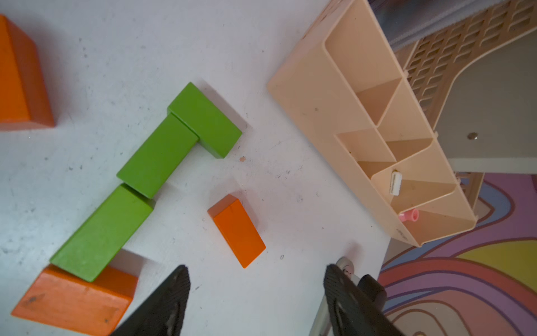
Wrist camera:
<question>How far in the gripper's pointing direction does the small orange block near (x=237, y=230) lie beyond the fingertips? Give it in centimetres.</question>
<answer>7.4 cm</answer>
<question>Side of the small orange block near (x=237, y=230) with respect to the end effector: left or right?</question>
<answer>left</answer>
